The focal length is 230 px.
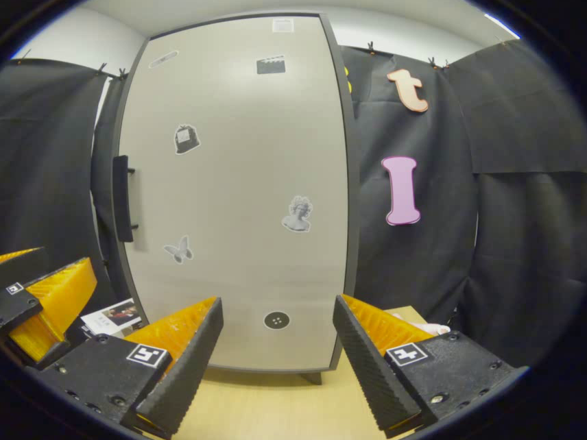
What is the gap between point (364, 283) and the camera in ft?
2.565

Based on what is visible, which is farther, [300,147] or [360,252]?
[360,252]

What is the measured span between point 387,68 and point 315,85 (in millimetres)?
785

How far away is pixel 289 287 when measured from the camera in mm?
307

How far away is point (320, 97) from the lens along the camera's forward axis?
26.1 centimetres

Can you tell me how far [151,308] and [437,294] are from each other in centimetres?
104.5

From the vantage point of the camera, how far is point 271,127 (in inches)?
10.55

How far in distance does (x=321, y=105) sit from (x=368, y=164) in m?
0.530

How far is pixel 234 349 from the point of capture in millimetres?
329

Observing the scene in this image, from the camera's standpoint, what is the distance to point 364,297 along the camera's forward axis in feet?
2.596

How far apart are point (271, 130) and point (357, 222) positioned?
183 millimetres

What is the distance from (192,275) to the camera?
301mm

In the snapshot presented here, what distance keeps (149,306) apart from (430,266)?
0.953 m

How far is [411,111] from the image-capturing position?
0.691 meters

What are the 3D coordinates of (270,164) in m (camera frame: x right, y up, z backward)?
(-0.029, 0.083, -0.276)

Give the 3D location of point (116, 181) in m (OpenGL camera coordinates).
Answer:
(-0.261, 0.064, -0.241)

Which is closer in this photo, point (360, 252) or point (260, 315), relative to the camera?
point (260, 315)

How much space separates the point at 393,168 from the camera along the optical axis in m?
0.720

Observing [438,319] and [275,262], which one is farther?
[438,319]

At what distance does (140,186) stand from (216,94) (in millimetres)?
196

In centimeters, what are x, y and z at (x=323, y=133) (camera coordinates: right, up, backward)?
(4.2, 13.1, -27.0)
